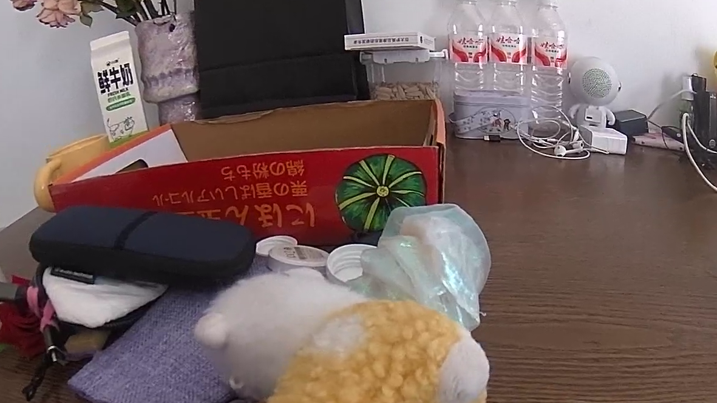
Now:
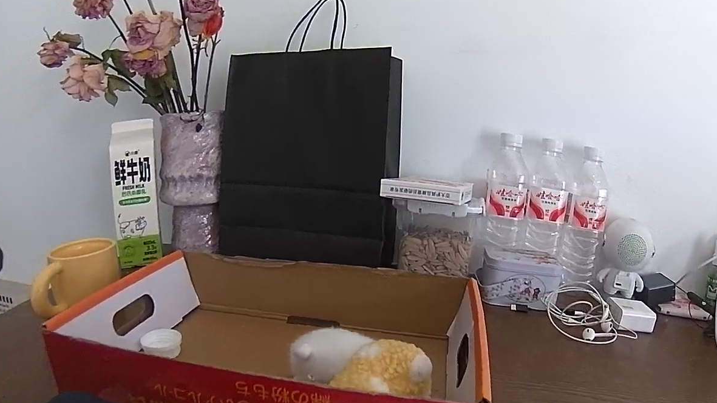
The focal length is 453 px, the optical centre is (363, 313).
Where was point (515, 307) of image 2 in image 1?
[488, 138]
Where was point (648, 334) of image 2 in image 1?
[622, 155]
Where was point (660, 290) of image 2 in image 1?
[631, 121]
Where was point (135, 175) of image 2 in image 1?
[118, 81]
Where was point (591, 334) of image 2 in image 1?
[562, 151]
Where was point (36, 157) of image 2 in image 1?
[20, 101]
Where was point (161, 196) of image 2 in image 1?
[145, 96]
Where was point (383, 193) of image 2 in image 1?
[348, 46]
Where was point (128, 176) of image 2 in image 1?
[112, 83]
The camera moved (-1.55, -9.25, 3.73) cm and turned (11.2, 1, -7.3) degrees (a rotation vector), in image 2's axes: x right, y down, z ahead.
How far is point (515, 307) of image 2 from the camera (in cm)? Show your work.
Same point in image 1: (488, 138)
Lens distortion: too large to triangulate
Depth ≈ 56.1 cm
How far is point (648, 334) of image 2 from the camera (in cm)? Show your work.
Same point in image 1: (622, 155)
Lens distortion: too large to triangulate
Depth ≈ 50.9 cm
